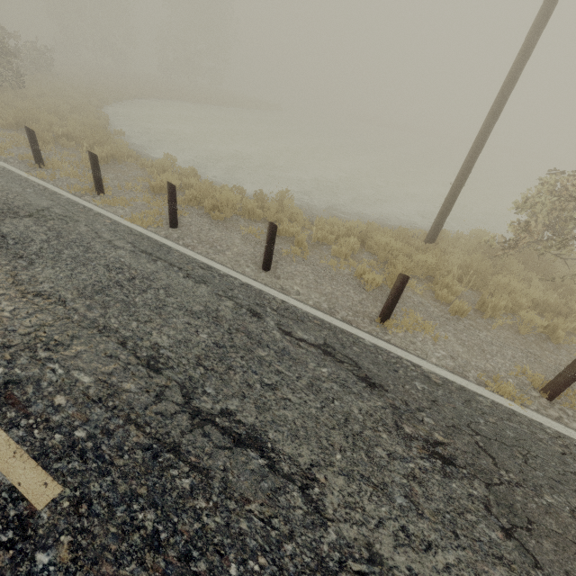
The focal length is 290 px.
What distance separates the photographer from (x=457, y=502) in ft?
8.99

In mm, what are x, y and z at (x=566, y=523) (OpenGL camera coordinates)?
(2686, -2270, -2777)

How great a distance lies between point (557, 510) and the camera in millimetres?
2861

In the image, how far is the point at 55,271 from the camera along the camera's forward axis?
439 centimetres

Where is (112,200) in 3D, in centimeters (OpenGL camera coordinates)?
(-446, 222, -730)

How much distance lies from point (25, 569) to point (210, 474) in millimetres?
1245

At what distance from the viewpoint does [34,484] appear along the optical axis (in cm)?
227

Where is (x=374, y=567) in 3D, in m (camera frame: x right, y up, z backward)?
(0.67, -2.17, -2.23)

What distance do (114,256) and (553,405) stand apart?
291 inches

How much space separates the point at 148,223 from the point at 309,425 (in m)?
5.61

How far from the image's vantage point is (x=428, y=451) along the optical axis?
3.12 metres

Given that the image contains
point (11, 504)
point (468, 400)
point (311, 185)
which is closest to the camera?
point (11, 504)

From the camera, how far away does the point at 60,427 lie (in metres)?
2.63

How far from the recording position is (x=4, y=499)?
85.3 inches

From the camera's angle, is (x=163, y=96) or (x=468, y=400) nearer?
(x=468, y=400)

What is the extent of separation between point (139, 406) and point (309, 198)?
9.87 m

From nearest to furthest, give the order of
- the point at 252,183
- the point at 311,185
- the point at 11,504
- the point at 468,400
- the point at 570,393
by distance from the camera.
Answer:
the point at 11,504 < the point at 468,400 < the point at 570,393 < the point at 252,183 < the point at 311,185

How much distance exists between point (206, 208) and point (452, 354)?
6601 millimetres

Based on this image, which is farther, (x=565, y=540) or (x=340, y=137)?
(x=340, y=137)

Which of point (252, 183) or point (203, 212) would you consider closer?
point (203, 212)

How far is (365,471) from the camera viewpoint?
9.23 ft

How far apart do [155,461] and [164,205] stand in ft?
21.7
